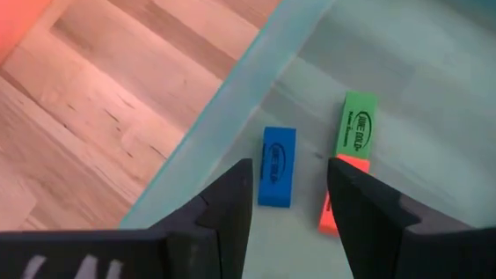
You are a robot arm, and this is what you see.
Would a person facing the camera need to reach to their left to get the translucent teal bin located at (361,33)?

yes

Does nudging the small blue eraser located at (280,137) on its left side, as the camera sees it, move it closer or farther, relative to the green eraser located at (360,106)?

closer

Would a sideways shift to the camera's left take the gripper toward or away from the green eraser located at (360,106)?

away from

